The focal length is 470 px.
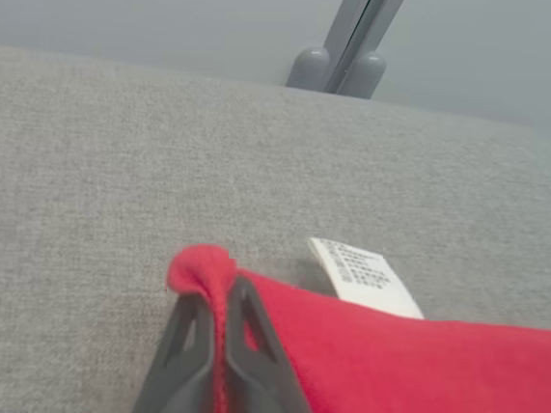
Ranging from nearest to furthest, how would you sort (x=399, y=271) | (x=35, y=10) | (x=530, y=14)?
(x=399, y=271), (x=35, y=10), (x=530, y=14)

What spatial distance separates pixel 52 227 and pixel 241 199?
64 millimetres

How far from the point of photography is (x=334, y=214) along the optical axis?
17.6 cm

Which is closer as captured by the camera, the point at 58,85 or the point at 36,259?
the point at 36,259

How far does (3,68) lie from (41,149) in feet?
0.17

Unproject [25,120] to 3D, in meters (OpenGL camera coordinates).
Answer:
(-0.089, 0.031, -0.163)

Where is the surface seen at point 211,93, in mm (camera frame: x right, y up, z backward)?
(-28, 50, -216)

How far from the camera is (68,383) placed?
102 millimetres

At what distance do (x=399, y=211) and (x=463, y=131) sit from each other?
105 millimetres

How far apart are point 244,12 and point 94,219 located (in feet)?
1.36

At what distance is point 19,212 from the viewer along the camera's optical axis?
132 millimetres

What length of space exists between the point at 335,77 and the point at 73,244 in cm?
51.4

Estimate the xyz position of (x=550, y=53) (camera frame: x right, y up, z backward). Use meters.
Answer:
(0.345, 0.190, -0.639)

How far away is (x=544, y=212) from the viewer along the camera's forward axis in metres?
0.23

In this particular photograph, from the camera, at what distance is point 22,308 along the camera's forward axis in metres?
0.11

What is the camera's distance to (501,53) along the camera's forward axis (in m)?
0.62

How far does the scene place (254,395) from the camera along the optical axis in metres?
0.07

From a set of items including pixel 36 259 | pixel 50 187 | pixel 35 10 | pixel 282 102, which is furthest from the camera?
pixel 35 10

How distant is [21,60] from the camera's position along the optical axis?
191mm

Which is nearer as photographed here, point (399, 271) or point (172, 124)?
point (399, 271)

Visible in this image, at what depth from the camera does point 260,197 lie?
0.17m

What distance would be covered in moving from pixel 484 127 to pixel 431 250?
0.14m

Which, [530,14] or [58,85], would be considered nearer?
[58,85]
